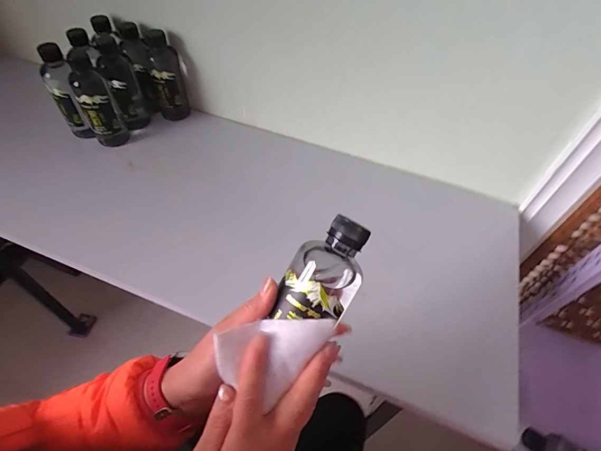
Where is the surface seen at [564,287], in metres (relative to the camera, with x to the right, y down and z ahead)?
(0.485, 0.114, 0.651)

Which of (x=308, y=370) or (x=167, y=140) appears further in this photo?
(x=167, y=140)

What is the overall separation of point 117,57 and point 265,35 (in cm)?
27.5

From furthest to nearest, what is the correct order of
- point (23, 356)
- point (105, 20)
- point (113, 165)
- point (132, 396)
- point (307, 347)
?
point (23, 356)
point (113, 165)
point (105, 20)
point (132, 396)
point (307, 347)

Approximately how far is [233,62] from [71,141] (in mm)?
359

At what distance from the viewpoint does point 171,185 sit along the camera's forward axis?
793mm

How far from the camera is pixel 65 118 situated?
0.657m

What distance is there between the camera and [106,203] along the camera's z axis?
2.571 feet

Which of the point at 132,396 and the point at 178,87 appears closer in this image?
the point at 132,396

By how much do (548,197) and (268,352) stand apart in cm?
56.2

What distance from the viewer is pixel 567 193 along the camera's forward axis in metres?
0.575

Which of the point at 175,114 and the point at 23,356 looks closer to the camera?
the point at 175,114

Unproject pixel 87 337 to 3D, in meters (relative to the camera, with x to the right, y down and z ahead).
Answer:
(-0.746, 0.391, 1.238)

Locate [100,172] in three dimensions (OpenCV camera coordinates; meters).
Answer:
(-0.415, -0.110, 0.734)

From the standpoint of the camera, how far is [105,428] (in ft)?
0.973

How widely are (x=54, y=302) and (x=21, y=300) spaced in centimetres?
10.0

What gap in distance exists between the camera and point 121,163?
2.371 feet

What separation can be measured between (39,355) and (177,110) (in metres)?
1.049

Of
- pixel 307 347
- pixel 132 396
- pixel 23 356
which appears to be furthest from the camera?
pixel 23 356

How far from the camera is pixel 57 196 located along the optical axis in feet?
2.552

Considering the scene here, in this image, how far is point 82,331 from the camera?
1.229 m

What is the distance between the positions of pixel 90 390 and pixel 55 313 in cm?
109.7

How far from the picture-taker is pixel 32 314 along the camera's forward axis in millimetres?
1185
